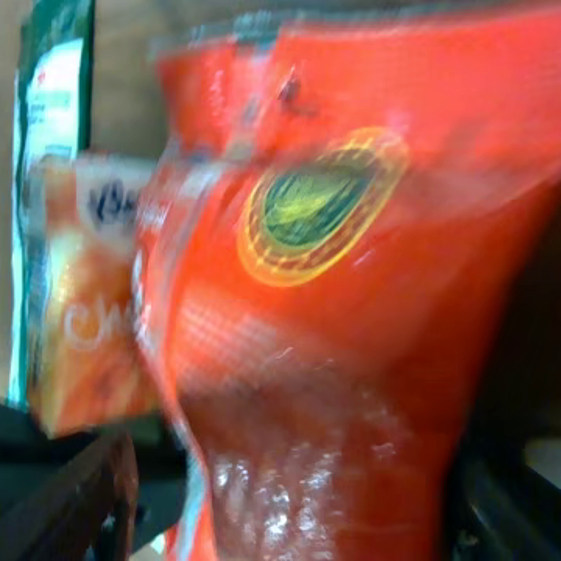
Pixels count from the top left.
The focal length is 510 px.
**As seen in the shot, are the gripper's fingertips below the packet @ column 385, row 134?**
yes

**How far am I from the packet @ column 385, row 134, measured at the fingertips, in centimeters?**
approx. 6.3 cm

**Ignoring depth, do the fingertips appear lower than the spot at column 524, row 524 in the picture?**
no

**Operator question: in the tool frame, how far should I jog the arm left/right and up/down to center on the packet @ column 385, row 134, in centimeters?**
1.9 cm right / 5.8 cm up

